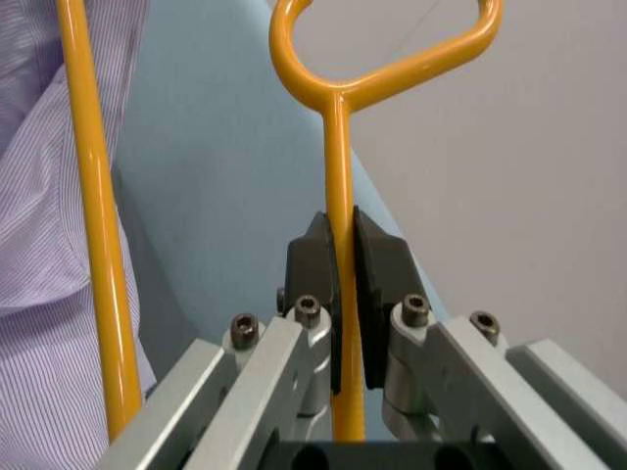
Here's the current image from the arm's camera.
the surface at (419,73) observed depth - 6.0 inches
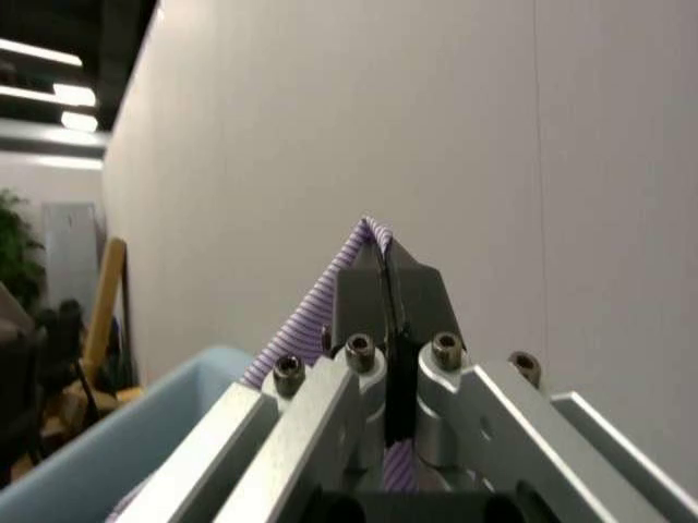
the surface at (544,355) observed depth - 15.9 inches
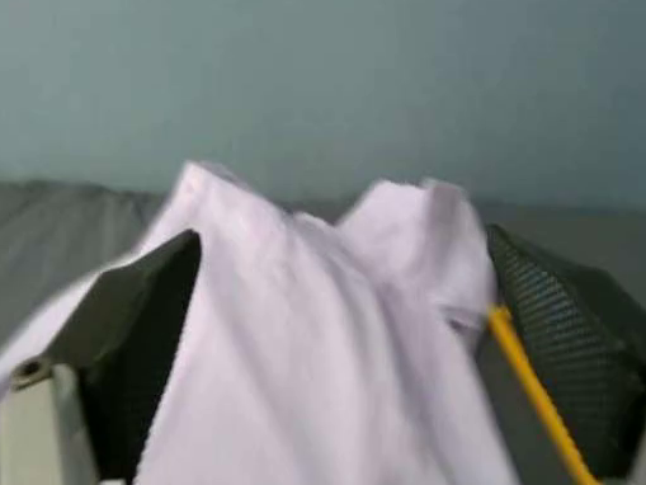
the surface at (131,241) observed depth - 24.7 inches
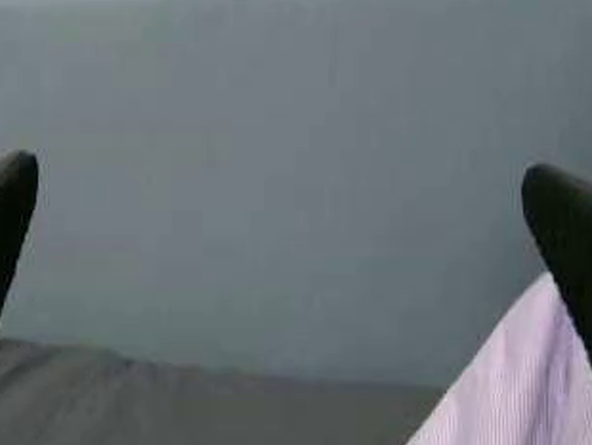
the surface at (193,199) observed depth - 27.8 inches
